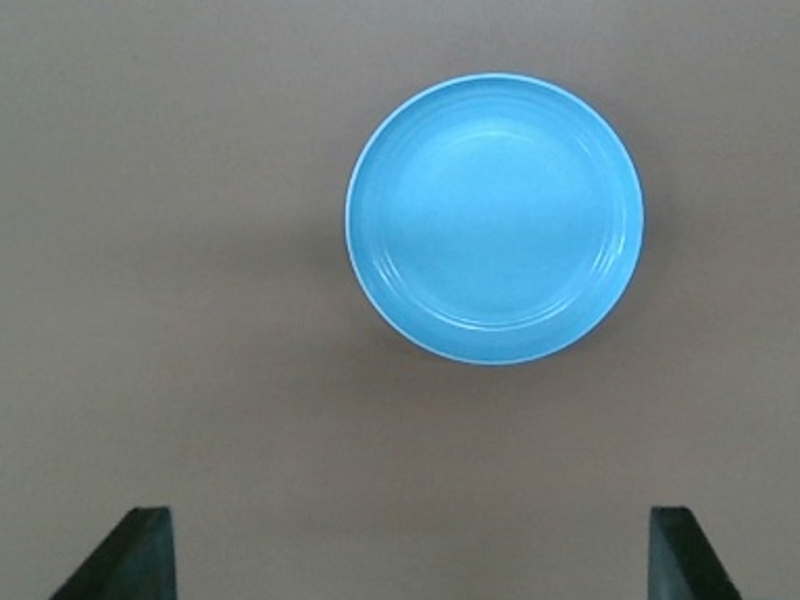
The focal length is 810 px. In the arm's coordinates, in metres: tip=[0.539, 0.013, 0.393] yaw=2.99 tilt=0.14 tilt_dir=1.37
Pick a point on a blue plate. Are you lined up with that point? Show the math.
Blue plate: at (492, 194)
Going straight down, the gripper lands at: (452, 180)
Error right in the image ≈ 0.027 m
Error up in the image ≈ -0.011 m
Image right, in the arm's axes = (cos(yaw), sin(yaw)) = (cos(2.99), sin(2.99)) = (-0.989, 0.151)
Image up, in the arm's axes = (-sin(yaw), cos(yaw)) = (-0.151, -0.989)
Move = error right * image right + error up * image up = 0.027 * (-0.989, 0.151) + (-0.011) * (-0.151, -0.989) = (-0.025, 0.015) m
New position = tip + move = (0.539, 0.013) + (-0.025, 0.015) = (0.514, 0.028) m
Length of the move = sqrt((-0.025)^2 + 0.015^2) = 0.029 m
Lined up (within 0.02 m)? 0.029 >= 0.02, so no
